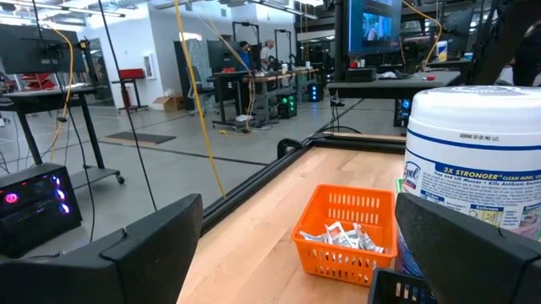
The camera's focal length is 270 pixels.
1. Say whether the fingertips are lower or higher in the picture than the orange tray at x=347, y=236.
higher
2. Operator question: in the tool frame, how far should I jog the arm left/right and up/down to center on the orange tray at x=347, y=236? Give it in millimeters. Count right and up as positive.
[87, -167]
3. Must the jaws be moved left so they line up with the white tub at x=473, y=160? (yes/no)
no
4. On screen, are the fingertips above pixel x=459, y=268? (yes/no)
yes
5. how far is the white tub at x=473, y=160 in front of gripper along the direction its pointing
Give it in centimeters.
7.0
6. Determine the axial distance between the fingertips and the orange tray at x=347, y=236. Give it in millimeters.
203
